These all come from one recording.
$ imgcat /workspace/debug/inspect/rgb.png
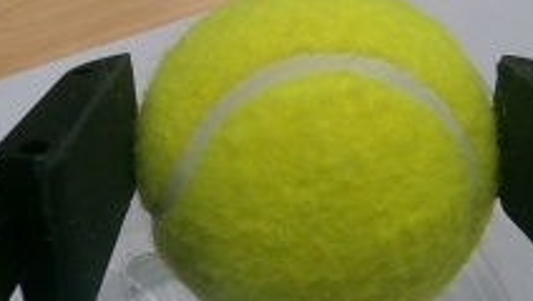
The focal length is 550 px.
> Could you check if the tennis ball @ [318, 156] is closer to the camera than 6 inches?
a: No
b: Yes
b
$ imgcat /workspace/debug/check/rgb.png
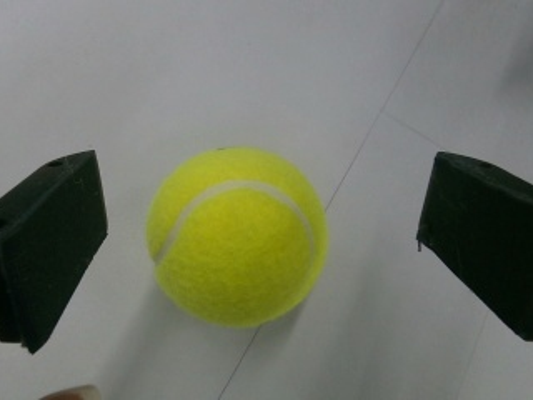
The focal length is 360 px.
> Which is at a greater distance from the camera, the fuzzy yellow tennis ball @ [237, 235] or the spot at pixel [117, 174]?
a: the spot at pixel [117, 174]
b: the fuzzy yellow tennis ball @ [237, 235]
a
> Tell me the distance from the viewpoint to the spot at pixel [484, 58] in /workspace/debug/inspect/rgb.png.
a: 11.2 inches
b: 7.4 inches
a
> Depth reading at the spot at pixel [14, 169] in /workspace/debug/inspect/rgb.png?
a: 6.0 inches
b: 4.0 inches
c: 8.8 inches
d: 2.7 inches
d
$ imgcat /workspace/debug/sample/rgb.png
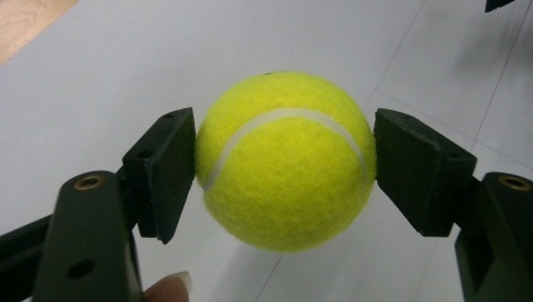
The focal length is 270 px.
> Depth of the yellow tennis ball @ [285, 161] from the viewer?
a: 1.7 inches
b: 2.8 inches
b
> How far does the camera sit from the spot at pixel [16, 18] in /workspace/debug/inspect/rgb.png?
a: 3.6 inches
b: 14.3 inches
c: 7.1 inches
b
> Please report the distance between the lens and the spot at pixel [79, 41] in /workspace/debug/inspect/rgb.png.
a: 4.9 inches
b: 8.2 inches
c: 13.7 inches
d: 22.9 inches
c
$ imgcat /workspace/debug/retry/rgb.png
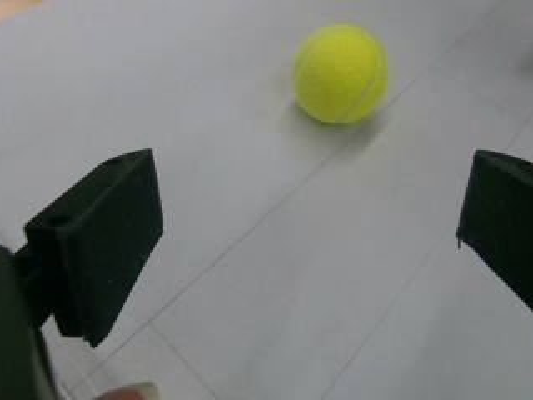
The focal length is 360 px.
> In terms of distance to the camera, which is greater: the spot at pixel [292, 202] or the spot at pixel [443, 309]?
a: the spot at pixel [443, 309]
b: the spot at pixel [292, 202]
b
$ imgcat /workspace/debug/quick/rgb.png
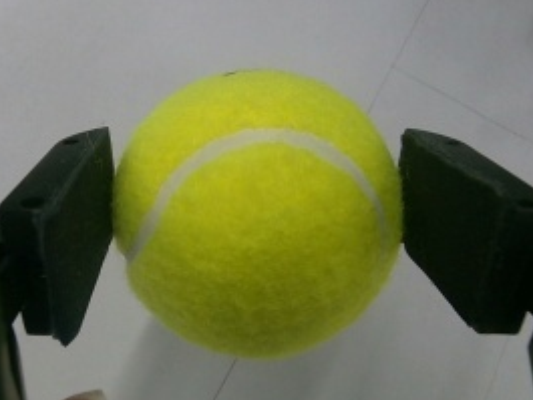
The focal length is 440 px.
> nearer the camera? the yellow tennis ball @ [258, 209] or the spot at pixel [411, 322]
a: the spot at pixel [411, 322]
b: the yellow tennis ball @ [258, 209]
b
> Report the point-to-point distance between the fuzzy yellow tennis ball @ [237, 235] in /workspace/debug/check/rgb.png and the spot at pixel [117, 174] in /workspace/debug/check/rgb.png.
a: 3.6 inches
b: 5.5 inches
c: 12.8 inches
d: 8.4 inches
a
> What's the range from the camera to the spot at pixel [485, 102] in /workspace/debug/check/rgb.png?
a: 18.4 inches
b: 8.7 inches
b
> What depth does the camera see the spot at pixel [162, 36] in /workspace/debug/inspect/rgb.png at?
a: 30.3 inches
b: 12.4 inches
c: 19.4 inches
b
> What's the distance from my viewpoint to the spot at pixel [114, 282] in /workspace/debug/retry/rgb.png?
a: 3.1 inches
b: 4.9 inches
a
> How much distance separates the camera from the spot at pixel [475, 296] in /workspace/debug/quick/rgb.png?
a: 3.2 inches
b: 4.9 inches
a
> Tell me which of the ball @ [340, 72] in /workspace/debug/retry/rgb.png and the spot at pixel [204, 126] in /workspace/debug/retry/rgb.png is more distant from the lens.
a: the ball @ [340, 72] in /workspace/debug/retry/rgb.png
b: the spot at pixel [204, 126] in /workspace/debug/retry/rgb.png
b
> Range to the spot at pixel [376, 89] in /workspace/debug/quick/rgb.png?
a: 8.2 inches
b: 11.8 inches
a
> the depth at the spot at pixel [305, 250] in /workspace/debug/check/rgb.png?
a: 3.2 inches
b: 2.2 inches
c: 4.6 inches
c
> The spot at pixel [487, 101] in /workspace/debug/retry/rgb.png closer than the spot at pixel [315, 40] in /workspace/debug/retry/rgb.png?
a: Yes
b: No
b
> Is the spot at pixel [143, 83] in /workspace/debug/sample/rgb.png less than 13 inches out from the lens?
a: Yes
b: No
a
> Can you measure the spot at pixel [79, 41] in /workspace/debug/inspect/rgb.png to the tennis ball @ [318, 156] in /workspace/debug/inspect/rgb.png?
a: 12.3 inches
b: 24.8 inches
a
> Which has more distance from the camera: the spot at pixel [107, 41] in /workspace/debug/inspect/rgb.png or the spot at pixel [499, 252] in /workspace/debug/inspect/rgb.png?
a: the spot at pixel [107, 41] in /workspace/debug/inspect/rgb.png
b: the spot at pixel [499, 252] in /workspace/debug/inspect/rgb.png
a
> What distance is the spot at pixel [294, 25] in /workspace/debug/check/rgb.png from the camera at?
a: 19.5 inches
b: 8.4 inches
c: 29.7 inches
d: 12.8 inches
b
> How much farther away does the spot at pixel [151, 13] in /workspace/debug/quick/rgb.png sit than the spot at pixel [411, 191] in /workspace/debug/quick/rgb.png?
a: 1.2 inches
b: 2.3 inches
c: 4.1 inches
c
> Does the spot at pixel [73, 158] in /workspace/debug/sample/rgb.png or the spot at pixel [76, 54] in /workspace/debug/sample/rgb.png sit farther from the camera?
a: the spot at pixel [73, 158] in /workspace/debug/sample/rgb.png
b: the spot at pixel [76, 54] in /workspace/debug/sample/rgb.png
b
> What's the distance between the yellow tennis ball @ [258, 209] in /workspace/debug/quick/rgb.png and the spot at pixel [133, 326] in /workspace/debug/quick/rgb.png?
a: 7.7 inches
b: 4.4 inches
b
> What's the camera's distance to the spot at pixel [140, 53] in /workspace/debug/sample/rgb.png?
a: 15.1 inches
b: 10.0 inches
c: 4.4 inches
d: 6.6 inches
b
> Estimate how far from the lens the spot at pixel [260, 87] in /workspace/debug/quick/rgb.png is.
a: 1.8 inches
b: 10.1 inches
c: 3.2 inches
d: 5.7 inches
c
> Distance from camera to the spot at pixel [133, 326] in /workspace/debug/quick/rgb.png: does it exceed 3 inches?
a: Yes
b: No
a
